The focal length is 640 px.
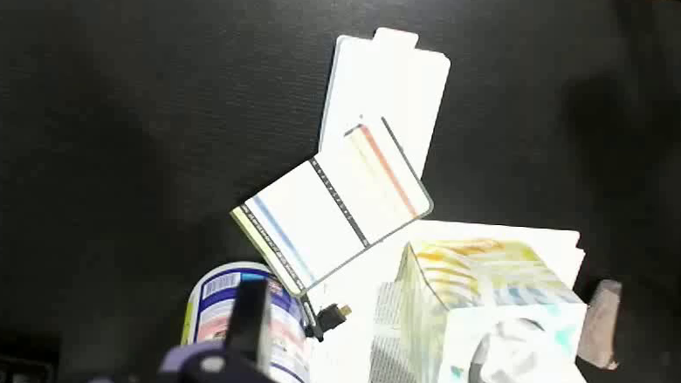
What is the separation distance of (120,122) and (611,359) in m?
0.540

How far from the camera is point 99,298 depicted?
0.573 meters

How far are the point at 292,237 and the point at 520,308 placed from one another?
0.198 m

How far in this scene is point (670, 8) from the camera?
0.569 m

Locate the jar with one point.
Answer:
(218, 302)

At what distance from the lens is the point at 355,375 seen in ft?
2.115

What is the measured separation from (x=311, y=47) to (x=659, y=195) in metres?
0.368

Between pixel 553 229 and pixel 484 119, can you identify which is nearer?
pixel 484 119

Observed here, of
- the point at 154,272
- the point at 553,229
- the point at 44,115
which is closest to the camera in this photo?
the point at 44,115

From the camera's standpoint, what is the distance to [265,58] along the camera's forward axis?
1.729ft

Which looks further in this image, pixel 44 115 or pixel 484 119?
pixel 484 119

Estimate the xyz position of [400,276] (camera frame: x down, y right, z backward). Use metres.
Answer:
(0.082, 0.057, -0.611)

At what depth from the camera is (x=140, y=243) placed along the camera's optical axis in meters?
0.563

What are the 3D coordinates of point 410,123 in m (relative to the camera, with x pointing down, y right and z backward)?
(-0.057, 0.059, -0.549)

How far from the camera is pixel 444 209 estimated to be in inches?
23.47

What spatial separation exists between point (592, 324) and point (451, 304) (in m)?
0.237

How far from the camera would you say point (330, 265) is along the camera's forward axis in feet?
1.862

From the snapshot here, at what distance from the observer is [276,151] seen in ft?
1.814
